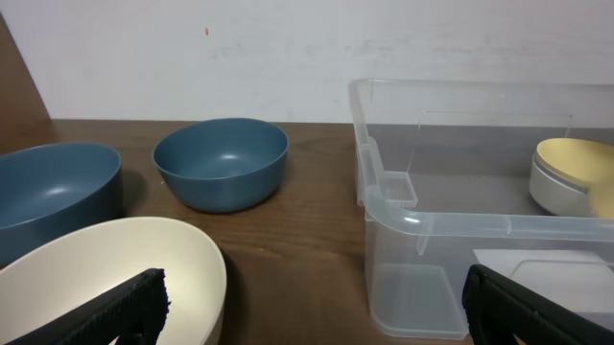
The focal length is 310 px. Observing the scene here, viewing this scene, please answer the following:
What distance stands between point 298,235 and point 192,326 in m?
0.139

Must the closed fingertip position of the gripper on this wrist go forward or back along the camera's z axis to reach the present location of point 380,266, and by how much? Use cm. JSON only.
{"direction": "forward", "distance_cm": 10.8}

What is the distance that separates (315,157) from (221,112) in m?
0.235

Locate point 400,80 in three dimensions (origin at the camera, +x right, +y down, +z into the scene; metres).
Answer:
(0.111, -0.113, 0.379)

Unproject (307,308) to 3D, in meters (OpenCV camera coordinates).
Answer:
(-0.001, 0.116, 0.268)

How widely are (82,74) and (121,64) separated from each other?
0.277ft

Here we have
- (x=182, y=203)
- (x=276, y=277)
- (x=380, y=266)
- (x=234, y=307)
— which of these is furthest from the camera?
(x=182, y=203)

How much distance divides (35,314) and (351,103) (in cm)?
31.5

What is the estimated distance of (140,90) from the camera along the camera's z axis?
593mm

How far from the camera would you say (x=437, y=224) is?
0.168 metres

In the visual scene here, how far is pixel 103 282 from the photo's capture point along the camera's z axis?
26.5cm

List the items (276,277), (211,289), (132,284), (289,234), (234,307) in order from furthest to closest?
(289,234) > (276,277) > (234,307) > (211,289) > (132,284)

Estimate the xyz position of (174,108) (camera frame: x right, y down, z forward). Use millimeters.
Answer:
(-265, -127, 610)

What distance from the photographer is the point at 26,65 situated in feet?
1.900

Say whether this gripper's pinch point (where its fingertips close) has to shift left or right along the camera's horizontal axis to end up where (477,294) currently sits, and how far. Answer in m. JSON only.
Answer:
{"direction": "right", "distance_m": 0.045}

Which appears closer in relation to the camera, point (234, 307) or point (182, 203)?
point (234, 307)

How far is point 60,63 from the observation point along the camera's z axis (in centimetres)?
57.5

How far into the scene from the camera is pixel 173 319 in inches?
9.98

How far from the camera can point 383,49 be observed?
1.751ft

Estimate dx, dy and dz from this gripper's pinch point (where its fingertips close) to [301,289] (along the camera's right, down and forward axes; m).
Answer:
(-0.006, 0.073, 0.188)

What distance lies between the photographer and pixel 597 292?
19.5 centimetres

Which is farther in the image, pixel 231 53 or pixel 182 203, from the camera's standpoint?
pixel 231 53

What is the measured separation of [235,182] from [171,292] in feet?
0.403

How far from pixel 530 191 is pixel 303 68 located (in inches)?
15.48

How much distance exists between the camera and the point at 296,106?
0.596 m

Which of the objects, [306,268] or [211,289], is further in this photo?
[306,268]

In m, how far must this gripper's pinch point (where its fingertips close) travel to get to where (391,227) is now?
0.086
